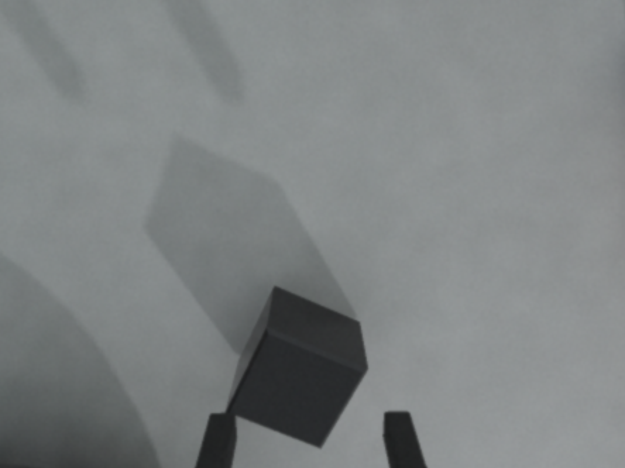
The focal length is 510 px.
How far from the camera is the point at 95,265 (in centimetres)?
14.3

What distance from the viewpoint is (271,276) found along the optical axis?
144mm

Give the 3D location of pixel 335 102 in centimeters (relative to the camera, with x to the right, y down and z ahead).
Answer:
(0.5, -3.3, 13.0)

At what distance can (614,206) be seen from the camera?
0.451 feet

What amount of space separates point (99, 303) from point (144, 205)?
0.034 m

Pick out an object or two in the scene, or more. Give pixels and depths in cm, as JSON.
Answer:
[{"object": "block", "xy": [298, 368], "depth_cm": 12.2}]

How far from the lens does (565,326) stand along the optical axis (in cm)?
14.8

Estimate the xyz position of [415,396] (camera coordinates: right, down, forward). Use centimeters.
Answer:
(3.2, 5.1, 15.6)

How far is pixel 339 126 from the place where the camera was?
0.132 meters

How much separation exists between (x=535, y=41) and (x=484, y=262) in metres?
0.056

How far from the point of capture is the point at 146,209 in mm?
138

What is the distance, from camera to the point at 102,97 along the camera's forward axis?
0.130 m

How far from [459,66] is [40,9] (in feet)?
0.333

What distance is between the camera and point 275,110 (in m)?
0.130

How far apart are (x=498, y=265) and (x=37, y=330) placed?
0.136 meters
